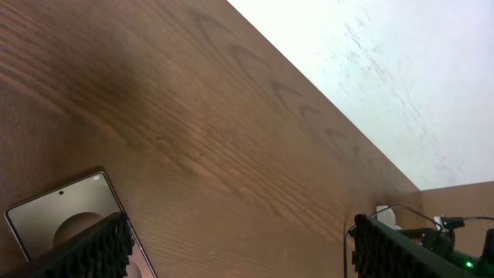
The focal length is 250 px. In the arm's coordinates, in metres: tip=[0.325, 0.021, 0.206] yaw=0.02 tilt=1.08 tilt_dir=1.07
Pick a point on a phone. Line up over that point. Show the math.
Phone: at (45, 220)
Going straight down, the gripper lands at: (96, 239)
Offset right in the picture ≈ -0.045 m
Offset up in the picture ≈ 0.014 m
Picture right, in the arm's axes = (cos(yaw), sin(yaw)) = (cos(0.02), sin(0.02)) = (1.000, 0.020)
Picture up, in the arm's axes = (-sin(yaw), cos(yaw)) = (-0.020, 1.000)
Move = offset right × picture right + offset up × picture up = -0.045 × (1.000, 0.020) + 0.014 × (-0.020, 1.000) = (-0.045, 0.013) m
Goal = tip + move = (0.325, 0.021) + (-0.045, 0.013) = (0.280, 0.034) m
Length of the move = √((-0.045)² + 0.013²) = 0.047 m
Lined up to begin with (within 0.02 m)? 0.047 ≥ 0.02, so no
